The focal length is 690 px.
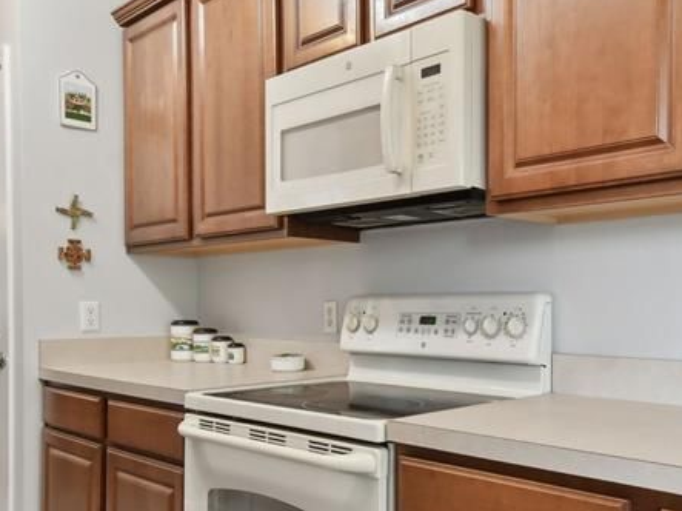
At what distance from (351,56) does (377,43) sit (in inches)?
3.9

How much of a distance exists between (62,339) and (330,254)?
1099mm

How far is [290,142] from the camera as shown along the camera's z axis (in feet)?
6.75

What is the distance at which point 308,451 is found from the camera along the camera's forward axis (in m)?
1.44

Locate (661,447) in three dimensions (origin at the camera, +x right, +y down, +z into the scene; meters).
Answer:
(0.52, 0.31, 1.04)

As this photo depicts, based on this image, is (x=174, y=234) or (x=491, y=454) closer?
(x=491, y=454)

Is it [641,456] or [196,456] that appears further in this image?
[196,456]

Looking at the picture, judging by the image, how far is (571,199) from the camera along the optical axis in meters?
1.47

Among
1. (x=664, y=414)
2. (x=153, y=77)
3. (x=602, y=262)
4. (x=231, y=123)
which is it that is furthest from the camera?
(x=153, y=77)

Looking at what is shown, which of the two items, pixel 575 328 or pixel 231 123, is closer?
pixel 575 328

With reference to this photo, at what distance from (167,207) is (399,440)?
5.50 feet

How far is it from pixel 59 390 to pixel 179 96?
114 cm

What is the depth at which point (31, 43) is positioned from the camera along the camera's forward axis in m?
2.80

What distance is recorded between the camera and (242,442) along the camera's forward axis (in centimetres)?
161

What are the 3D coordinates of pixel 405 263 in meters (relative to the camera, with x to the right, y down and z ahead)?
(0.21, 0.03, 2.18)

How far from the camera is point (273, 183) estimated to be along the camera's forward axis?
2.09 m

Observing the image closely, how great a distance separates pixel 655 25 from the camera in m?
1.31

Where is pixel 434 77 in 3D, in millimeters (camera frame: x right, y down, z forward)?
(228, -411, 1638)

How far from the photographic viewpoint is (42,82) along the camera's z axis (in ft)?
9.24

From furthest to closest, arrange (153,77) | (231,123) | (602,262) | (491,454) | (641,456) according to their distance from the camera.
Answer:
1. (153,77)
2. (231,123)
3. (602,262)
4. (491,454)
5. (641,456)

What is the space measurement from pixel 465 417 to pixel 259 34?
1.48 m

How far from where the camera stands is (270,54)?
2.24 meters

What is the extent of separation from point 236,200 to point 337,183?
62 centimetres
